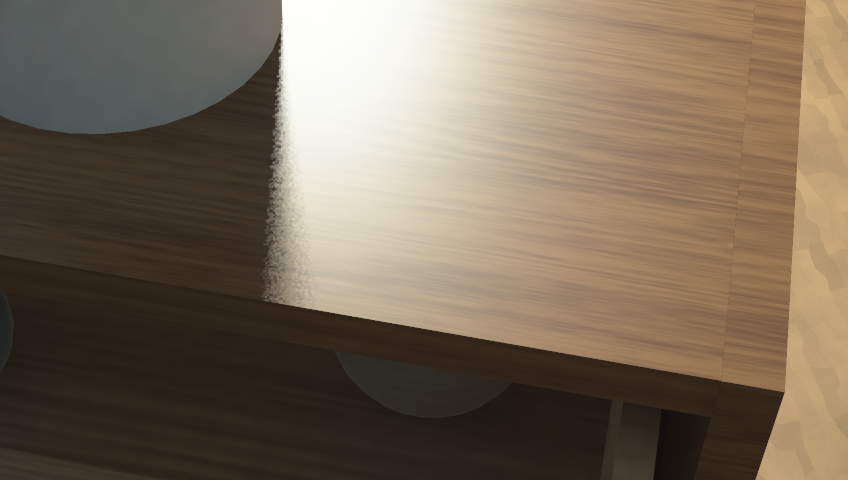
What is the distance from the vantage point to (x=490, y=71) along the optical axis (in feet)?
1.083

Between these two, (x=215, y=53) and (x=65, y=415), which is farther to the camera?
(x=65, y=415)

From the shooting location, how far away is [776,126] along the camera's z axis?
0.320m

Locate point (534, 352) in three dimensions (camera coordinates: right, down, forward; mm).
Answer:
(20, 21, 280)

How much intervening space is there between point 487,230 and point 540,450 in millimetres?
126

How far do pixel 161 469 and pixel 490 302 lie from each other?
0.490 feet

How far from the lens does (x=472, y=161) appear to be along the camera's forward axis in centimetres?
31.1

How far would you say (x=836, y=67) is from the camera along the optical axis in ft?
2.992

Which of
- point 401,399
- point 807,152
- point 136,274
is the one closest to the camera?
point 136,274

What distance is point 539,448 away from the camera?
0.408m

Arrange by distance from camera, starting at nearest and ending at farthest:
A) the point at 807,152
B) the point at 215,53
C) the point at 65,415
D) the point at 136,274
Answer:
the point at 136,274 < the point at 215,53 < the point at 65,415 < the point at 807,152

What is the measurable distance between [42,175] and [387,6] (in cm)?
8.8

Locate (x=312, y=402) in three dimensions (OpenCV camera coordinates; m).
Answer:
(-0.031, 0.045, 0.417)

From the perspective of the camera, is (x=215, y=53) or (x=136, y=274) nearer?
(x=136, y=274)

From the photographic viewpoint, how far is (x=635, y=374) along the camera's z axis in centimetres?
27.9

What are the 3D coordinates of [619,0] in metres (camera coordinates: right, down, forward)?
(0.045, -0.055, 0.348)

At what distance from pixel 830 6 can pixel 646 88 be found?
26.25 inches

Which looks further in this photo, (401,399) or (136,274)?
(401,399)

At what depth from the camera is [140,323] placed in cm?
43.4

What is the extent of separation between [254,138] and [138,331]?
135 millimetres

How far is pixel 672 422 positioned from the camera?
0.392m

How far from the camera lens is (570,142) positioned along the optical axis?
316 millimetres

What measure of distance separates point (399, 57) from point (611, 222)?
6.5 cm
